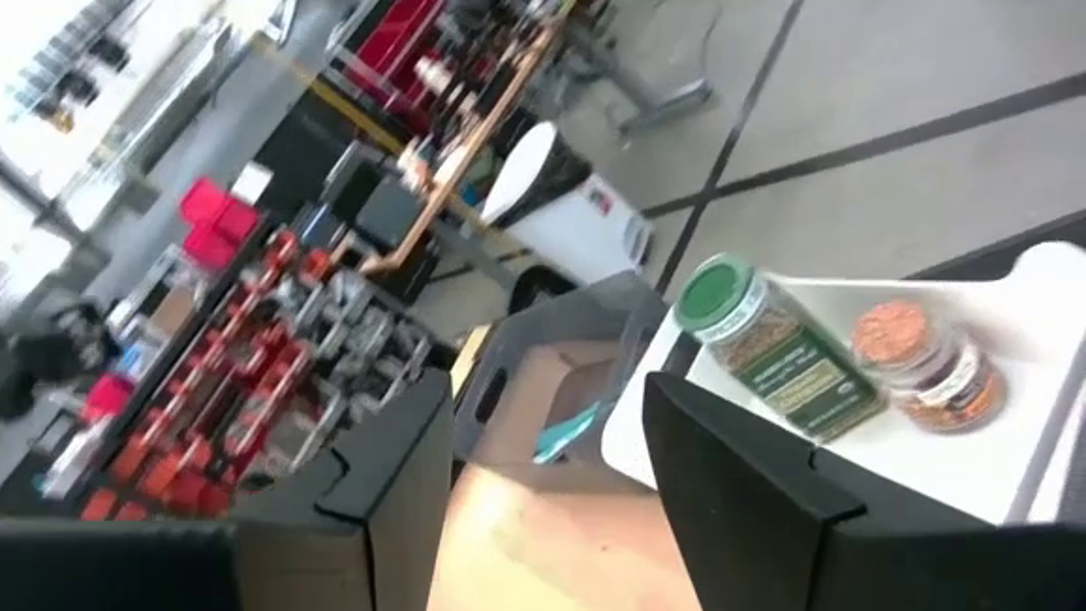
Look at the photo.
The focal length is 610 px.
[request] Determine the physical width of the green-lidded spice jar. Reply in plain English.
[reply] About 4.3 cm.
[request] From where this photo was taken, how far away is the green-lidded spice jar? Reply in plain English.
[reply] The camera is 27.5 cm from the green-lidded spice jar.
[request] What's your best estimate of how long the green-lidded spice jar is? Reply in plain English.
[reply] Around 11.1 cm long.
